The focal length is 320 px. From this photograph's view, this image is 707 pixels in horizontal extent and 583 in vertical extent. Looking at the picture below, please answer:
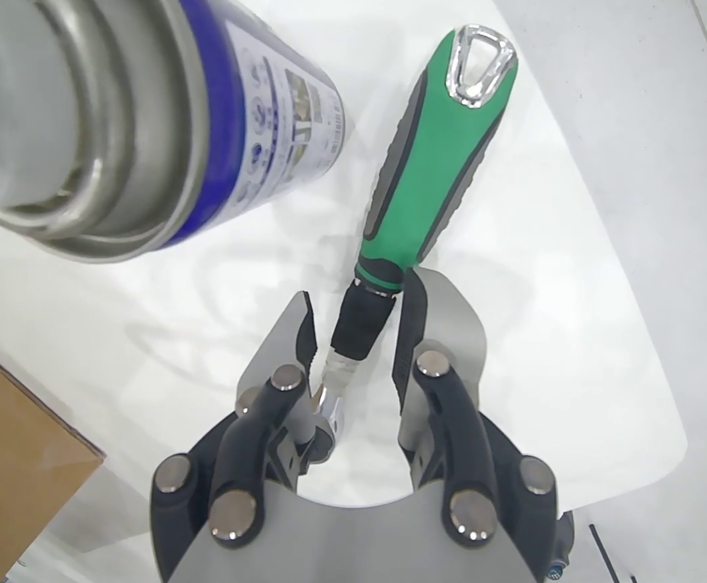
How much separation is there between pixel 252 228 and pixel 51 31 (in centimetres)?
11.7

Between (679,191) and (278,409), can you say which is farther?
(679,191)

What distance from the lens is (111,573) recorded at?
1.247ft

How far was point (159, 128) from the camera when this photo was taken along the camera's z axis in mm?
39

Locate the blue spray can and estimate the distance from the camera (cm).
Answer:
[265,93], 5.3 cm

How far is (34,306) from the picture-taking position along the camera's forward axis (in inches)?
7.55

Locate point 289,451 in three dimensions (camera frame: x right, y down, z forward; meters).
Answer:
(-0.016, 0.040, 0.081)

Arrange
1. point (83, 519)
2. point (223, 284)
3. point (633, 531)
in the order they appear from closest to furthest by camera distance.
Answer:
point (223, 284)
point (83, 519)
point (633, 531)

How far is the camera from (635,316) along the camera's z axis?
0.14 m

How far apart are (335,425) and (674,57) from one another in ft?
2.84

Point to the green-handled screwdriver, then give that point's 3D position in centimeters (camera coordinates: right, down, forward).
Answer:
(438,155), at (2.7, -4.2, 9.9)

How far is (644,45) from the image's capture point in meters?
0.51

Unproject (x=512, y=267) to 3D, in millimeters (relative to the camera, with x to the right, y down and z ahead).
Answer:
(69, -9, 136)

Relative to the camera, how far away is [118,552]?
0.34 m

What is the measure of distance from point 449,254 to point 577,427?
0.12 metres

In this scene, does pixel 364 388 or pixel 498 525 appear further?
pixel 364 388

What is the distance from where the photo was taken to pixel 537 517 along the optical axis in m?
0.06

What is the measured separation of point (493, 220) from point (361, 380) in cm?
10.6

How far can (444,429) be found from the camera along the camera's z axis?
0.230 feet
